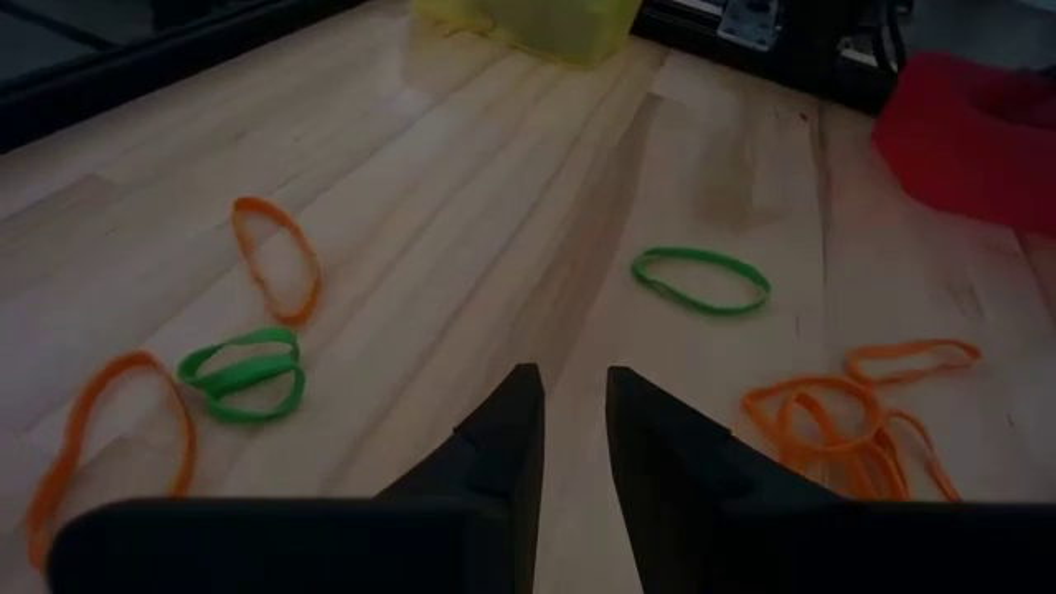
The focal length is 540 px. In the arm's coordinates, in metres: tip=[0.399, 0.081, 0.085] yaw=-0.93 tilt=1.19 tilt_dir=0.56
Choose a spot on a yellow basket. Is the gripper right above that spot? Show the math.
Yellow basket: pixel (570, 32)
Spot straight below the gripper: (512, 559)
Offset right in the picture ~ 0.023 m
Offset up in the picture ~ 0.372 m
Picture right, in the arm's axes = (cos(yaw), sin(yaw)) = (cos(-0.93), sin(-0.93)) = (0.598, -0.802)
Picture up, in the arm's axes = (-sin(yaw), cos(yaw)) = (0.802, 0.598)
Move = offset right * picture right + offset up * picture up = 0.023 * (0.598, -0.802) + 0.372 * (0.802, 0.598) = (0.312, 0.204) m
Goal = tip + move = (0.399, 0.081) + (0.312, 0.204) = (0.711, 0.285) m
Distance to move = sqrt(0.312**2 + 0.204**2) = 0.373 m
Lined up (within 0.02 m)? 0.373 >= 0.02, so no
